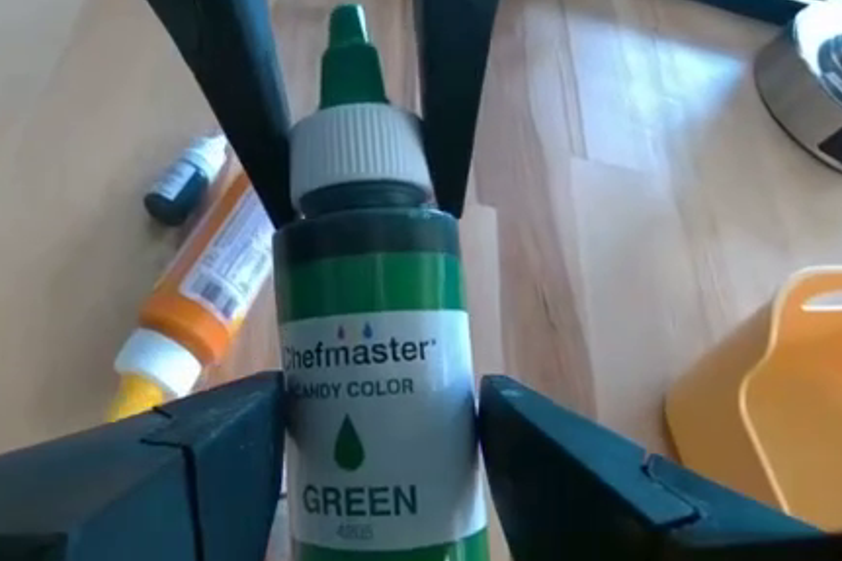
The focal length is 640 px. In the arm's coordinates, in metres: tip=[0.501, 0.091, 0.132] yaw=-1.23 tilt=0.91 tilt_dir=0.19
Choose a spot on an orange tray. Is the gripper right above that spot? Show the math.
Orange tray: at (807, 405)
Going straight down, the gripper lands at: (390, 400)
Offset right in the image ≈ 0.247 m
Offset up in the image ≈ 0.067 m
Image right, in the arm's axes = (cos(yaw), sin(yaw)) = (cos(-1.23), sin(-1.23)) = (0.334, -0.942)
Image up, in the arm's axes = (-sin(yaw), cos(yaw)) = (0.942, 0.334)
Move = offset right × image right + offset up × image up = 0.247 × (0.334, -0.942) + 0.067 × (0.942, 0.334) = (0.146, -0.210) m
Goal = tip + move = (0.501, 0.091) + (0.146, -0.210) = (0.647, -0.119) m
Distance to move = √(0.146² + (-0.210)²) = 0.256 m
Lined up (within 0.02 m)? 0.256 ≥ 0.02, so no
